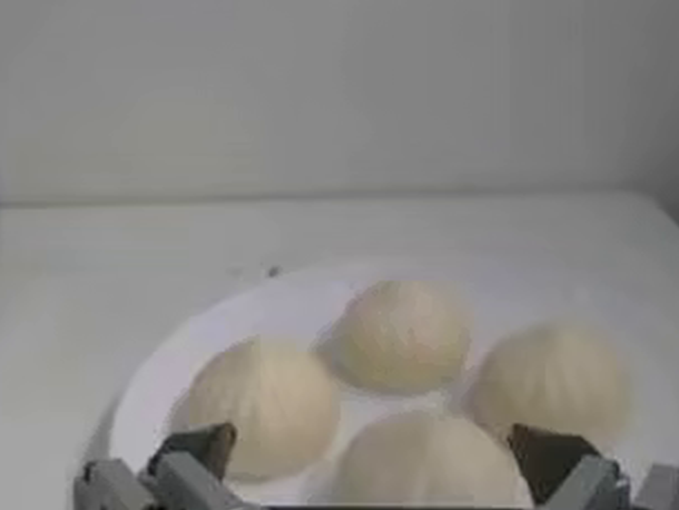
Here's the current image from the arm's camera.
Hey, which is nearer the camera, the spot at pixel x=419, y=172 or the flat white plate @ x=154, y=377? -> That's the flat white plate @ x=154, y=377.
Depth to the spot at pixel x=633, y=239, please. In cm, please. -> It's roughly 63.1 cm from the lens.
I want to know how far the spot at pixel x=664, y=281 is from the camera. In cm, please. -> About 56.2 cm.
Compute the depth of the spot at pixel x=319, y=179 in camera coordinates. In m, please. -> That's 0.670 m.
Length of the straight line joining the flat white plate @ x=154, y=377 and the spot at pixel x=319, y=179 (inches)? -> Best guess: 11.9 in.
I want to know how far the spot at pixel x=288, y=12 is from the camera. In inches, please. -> 23.9 in, roughly.
